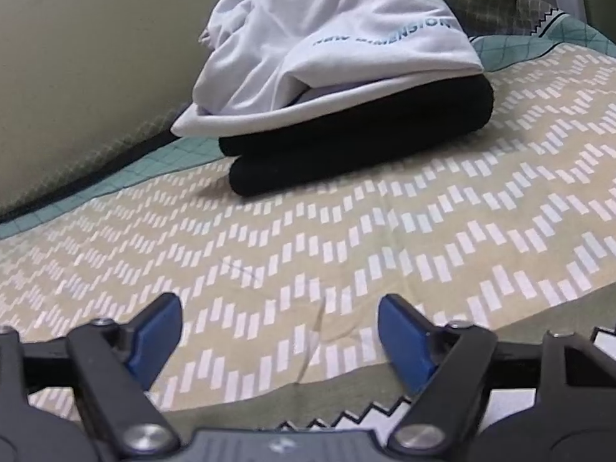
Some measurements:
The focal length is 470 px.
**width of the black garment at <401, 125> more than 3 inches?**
no

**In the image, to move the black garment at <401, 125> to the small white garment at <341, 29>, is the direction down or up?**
up

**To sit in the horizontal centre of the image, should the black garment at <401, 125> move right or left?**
left

